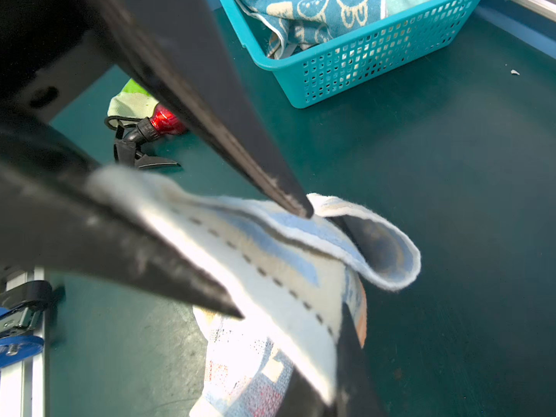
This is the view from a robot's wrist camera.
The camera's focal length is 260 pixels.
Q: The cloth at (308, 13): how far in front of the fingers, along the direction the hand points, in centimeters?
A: 38.1 cm more.
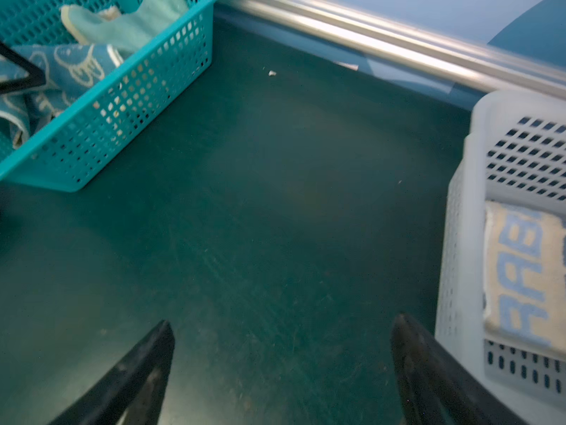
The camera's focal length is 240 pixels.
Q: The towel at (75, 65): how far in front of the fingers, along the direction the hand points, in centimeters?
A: 26.6 cm more.
